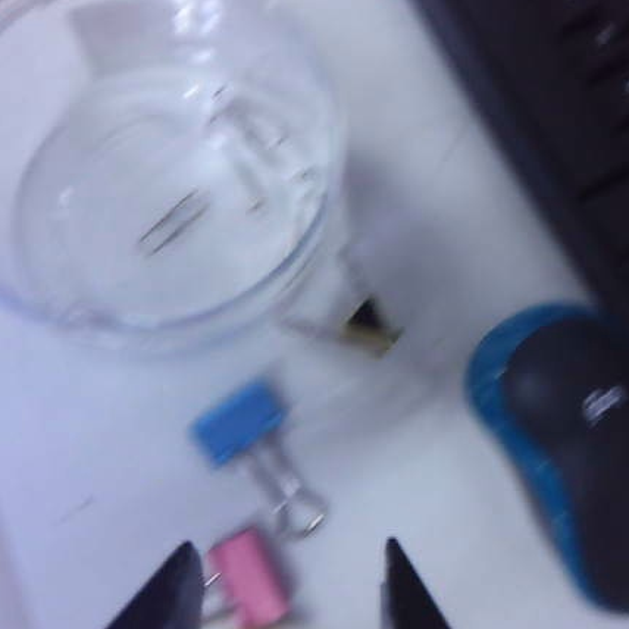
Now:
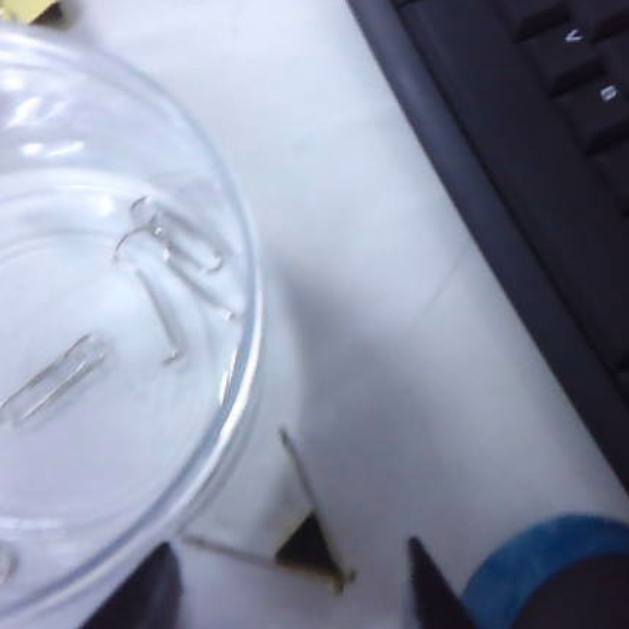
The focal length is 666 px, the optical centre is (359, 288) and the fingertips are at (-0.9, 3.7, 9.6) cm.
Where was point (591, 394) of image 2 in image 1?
[562, 219]
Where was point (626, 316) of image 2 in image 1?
[586, 161]
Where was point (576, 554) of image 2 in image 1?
[546, 322]
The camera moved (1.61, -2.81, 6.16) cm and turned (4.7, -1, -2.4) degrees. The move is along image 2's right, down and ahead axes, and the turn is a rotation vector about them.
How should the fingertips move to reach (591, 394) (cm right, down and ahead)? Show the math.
In image 1: (562, 219)
Lens distortion: small
Corrected for the turn = (562, 219) rotated by (-4.7, 1, 2.4) degrees = (575, 282)
Disparity in y = 282 - 394 = -112 px
Pixels from centre = 282 - 288 = -6 px
Depth = (focal length · move down - pixels from centre · move ahead) / disparity = (666 · (-2.81) - (-6) · 6.16) / (-112) = (-1871.46 - (-36.96)) / (-112) = -1834.5 / (-112) = 16.4 cm
Right of the camera = (x - centre x) · depth / focal length = (591 - 359) · 16.4 / 666 = 5.7 cm
Down from the camera = (y - centre y) · depth / focal length = (394 - 288) · 16.4 / 666 = 2.6 cm
From the fingertips = (right, down, depth) - fingertips = (5.7, 2.6, 16.4) - (-0.9, 3.7, 9.6) = (6.6, -1.1, 6.8) cm
Would the fingertips close on that exact spot? no
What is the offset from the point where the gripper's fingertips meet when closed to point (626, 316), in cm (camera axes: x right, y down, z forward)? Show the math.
In image 1: (586, 161)
Lens distortion: small
Corrected for the turn = (586, 161) rotated by (-4.7, 1, 2.4) degrees = (600, 226)
Disparity in y = 226 - 316 = -90 px
Pixels from centre = 226 - 288 = -62 px
Depth = (focal length · move down - pixels from centre · move ahead) / disparity = (666 · (-2.81) - (-62) · 6.16) / (-90) = (-1871.46 - (-381.92)) / (-90) = -1489.54 / (-90) = 16.6 cm
Right of the camera = (x - centre x) · depth / focal length = (626 - 359) · 16.6 / 666 = 6.7 cm
Down from the camera = (y - centre y) · depth / focal length = (316 - 288) · 16.6 / 666 = 0.7 cm
From the fingertips = (right, down, depth) - fingertips = (6.7, 0.7, 16.6) - (-0.9, 3.7, 9.6) = (7.6, -3.0, 7.0) cm
Would the fingertips close on that exact spot? no
